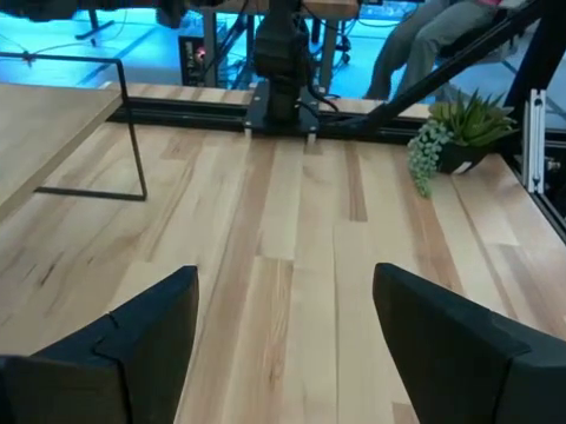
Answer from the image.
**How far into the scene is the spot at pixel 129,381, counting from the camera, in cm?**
5.9 cm

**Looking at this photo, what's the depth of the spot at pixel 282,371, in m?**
0.325 m

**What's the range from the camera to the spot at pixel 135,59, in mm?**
3252 mm

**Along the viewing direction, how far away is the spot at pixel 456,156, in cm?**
56.9 cm

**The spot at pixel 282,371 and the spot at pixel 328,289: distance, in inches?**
4.2 in

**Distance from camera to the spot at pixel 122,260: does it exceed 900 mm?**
Nope

